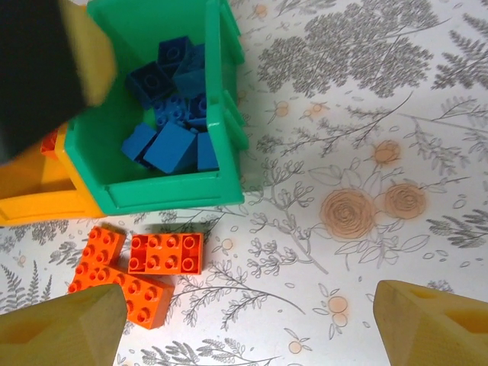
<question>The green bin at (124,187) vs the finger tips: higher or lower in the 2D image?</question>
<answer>Higher</answer>
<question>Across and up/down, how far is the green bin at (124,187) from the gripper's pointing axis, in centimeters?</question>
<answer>Left: 9.4 centimeters; down: 2.8 centimeters</answer>
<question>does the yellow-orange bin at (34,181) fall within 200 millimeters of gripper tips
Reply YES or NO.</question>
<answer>NO</answer>
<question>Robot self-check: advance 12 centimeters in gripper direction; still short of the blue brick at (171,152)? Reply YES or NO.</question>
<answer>YES</answer>
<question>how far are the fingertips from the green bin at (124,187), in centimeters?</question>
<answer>Approx. 16.9 centimeters</answer>
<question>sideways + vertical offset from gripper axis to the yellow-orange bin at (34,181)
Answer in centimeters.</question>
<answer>Left: 22.0 centimeters; down: 5.6 centimeters</answer>
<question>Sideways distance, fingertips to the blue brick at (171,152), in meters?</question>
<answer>Left: 0.060 meters</answer>
